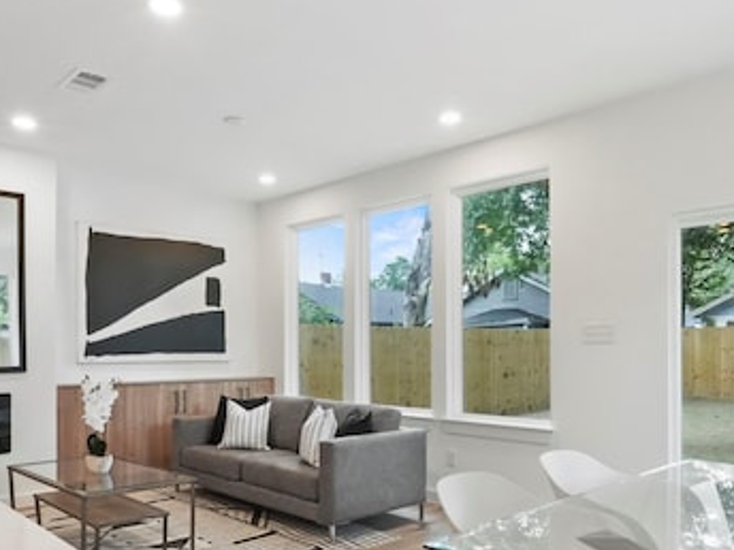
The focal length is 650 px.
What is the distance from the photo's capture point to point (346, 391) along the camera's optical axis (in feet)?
19.3

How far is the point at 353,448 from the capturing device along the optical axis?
4011 millimetres

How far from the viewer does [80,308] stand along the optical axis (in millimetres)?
5632

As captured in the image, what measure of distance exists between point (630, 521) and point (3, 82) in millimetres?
3947

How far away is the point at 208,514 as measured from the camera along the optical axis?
4507mm

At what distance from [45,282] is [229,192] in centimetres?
203

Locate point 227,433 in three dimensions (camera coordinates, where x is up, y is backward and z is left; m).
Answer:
(-1.29, -5.14, 1.13)

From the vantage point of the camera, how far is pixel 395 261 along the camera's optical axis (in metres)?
5.73

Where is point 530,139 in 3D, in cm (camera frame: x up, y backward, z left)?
(93, -467, -114)

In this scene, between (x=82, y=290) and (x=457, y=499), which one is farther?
(x=82, y=290)

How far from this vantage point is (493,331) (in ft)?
16.2

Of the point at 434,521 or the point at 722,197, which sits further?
the point at 434,521

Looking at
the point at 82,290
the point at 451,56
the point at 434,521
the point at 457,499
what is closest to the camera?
the point at 457,499

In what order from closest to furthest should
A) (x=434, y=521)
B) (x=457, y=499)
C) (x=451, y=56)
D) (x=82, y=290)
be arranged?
(x=457, y=499) → (x=451, y=56) → (x=434, y=521) → (x=82, y=290)

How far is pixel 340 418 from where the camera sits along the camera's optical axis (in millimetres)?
4852

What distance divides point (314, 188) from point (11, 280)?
107 inches

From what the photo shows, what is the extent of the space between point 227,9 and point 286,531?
3.04m

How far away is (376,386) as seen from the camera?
5761 mm

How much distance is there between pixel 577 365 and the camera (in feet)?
14.0

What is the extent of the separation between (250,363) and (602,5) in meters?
4.81

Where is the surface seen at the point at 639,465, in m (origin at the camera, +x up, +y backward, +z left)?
(-1.17, -3.87, -1.65)

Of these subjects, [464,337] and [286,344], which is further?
[286,344]

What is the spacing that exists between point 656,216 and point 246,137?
2841 millimetres
